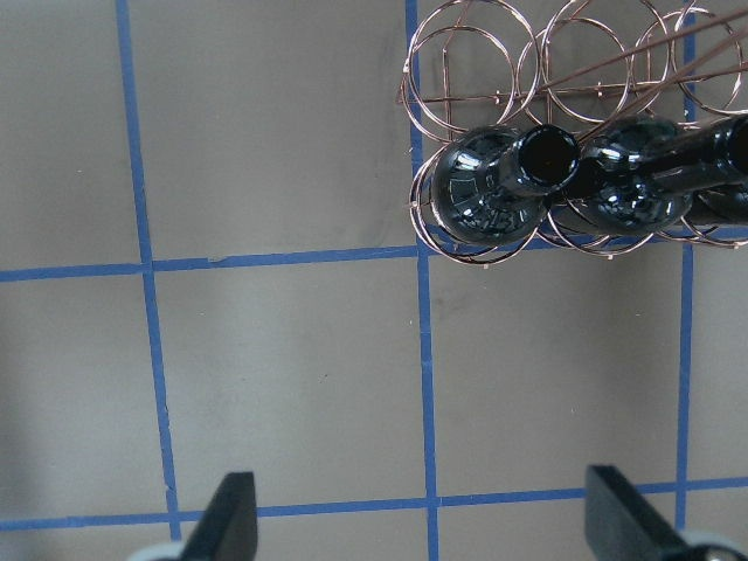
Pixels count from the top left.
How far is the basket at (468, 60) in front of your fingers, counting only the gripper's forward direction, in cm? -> 32.1cm
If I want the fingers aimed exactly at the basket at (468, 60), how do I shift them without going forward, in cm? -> 6.5cm to the right; 21.7cm up
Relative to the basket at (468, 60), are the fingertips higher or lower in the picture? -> lower
